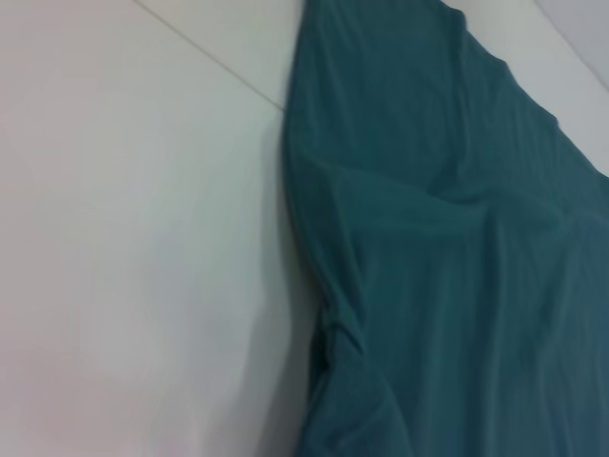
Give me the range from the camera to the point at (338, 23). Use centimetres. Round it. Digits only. 40
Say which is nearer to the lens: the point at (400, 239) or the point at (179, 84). point at (179, 84)
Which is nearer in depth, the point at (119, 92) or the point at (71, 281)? point at (71, 281)
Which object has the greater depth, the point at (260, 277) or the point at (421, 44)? point at (421, 44)
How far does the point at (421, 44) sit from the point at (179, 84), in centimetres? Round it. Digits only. 28
